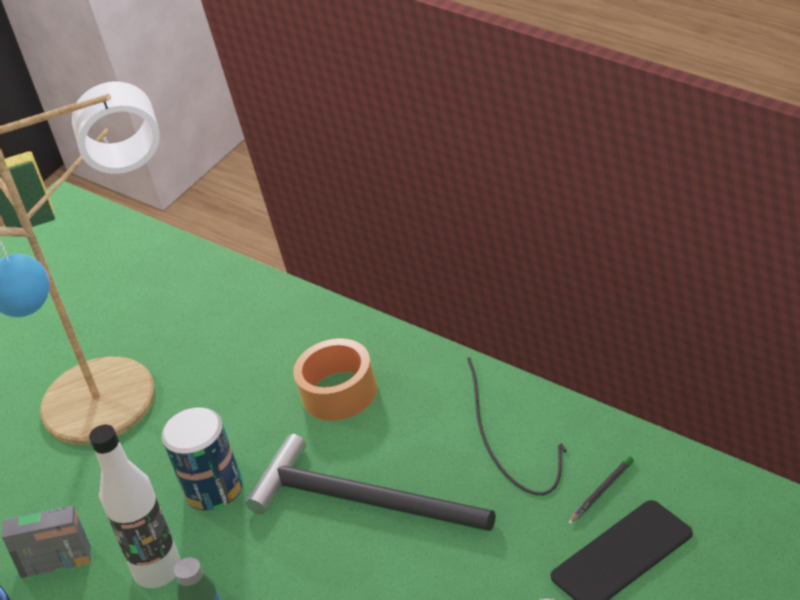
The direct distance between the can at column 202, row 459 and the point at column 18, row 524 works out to 0.23m.
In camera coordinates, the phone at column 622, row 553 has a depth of 2.64m.
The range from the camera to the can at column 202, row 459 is 2.78m.
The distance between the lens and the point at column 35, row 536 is 2.77m.
